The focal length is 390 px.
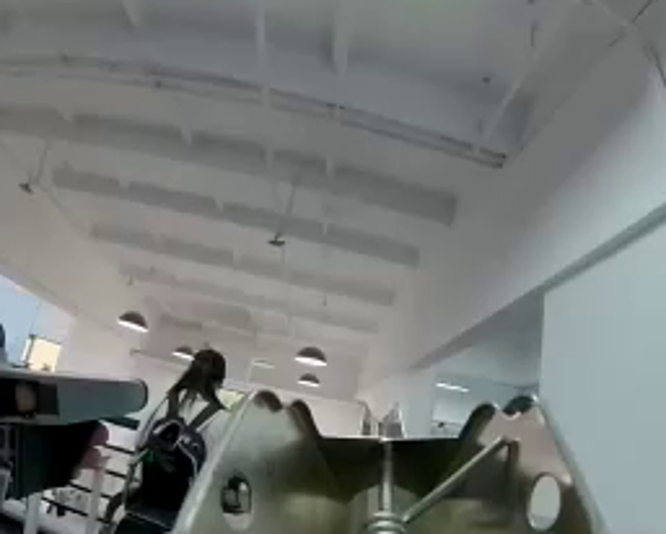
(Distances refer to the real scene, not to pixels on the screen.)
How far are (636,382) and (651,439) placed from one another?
221mm

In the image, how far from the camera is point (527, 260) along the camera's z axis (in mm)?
2096

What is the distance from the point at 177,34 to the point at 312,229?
295.8 centimetres

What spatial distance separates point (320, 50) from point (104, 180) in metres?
4.15

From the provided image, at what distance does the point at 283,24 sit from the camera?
8.060 feet

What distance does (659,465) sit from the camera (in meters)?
0.86

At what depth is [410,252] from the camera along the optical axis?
17.036 ft

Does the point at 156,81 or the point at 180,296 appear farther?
the point at 180,296

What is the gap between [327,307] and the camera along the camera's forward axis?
21.767 feet

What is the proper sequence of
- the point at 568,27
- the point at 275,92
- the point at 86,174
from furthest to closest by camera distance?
the point at 86,174, the point at 275,92, the point at 568,27

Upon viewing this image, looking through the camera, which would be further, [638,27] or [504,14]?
[504,14]

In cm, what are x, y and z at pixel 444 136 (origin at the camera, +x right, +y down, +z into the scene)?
(80.5, -98.9, 277.7)

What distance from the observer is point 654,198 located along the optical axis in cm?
115.2

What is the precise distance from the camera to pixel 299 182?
4.04 m

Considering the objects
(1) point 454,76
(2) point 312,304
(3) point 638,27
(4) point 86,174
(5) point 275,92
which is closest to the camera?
(3) point 638,27

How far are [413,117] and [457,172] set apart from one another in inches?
39.53

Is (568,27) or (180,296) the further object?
(180,296)

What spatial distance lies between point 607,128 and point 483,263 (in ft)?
4.75

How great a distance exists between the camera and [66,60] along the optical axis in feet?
9.25

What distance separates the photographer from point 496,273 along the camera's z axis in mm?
2536

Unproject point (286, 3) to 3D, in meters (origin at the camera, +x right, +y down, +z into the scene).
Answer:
(-0.333, -1.668, 2.294)

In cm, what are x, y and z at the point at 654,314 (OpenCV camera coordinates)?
(112.4, 14.6, 108.8)

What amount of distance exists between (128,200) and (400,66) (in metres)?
4.37
